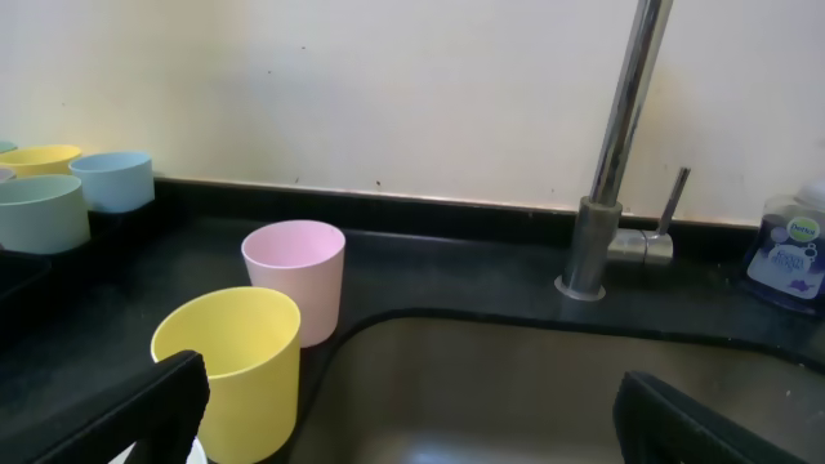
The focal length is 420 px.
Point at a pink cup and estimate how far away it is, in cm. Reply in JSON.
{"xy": [293, 249], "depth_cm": 34.6}
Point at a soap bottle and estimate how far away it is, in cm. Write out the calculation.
Pixel: (783, 272)
Opposite edges: (784, 196), (784, 307)
Size in the image = 307 - 196 = 111 px
True size ~ 11.1 cm
Distance = focal length * true size / size in the image = 420 * 11.1 / 111 = 42.0 cm
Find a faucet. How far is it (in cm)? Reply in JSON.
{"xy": [606, 242], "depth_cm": 38.3}
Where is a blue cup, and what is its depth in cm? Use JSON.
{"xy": [112, 173], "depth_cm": 43.7}
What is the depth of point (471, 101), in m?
0.456
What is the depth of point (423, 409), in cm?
36.5
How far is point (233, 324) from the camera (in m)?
0.264
